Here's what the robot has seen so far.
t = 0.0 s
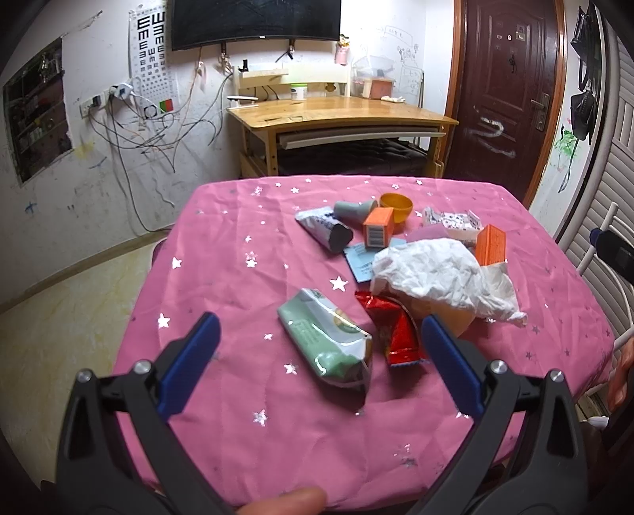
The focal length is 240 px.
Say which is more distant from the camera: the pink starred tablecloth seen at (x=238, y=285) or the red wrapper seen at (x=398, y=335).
the pink starred tablecloth
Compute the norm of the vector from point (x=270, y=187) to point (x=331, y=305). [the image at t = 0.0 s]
230 mm
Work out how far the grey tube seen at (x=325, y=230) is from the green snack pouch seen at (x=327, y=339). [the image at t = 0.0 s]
119 mm
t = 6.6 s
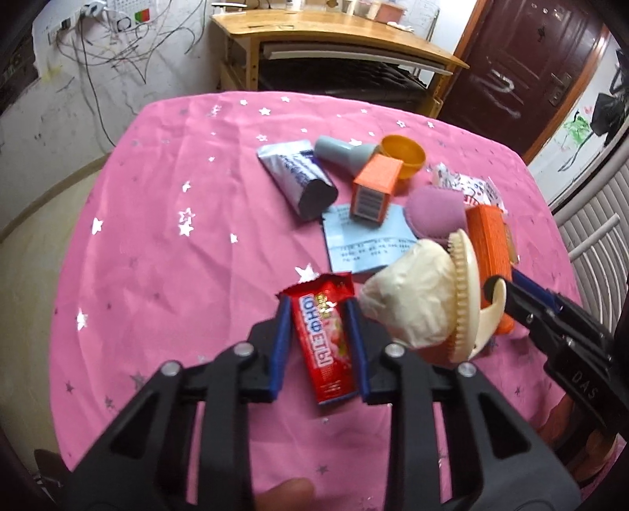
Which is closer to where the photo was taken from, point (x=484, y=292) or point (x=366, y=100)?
point (x=484, y=292)
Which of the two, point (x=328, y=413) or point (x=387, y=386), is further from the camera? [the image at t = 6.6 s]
point (x=328, y=413)
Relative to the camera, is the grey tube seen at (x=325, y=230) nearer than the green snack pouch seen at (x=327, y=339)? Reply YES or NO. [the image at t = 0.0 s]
NO
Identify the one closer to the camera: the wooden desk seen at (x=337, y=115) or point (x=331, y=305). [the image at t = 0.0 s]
point (x=331, y=305)
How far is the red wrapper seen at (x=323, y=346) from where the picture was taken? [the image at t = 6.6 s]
107 mm
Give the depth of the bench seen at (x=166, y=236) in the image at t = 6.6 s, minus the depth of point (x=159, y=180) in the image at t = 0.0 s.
-1032 mm
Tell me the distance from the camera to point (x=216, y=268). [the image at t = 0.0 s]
226 mm
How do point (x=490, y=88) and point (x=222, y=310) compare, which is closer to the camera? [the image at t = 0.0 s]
point (x=222, y=310)
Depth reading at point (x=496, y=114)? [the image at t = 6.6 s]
1134 mm
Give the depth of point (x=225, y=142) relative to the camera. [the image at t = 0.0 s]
1245 mm
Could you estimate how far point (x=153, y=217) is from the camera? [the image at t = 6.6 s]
143 mm
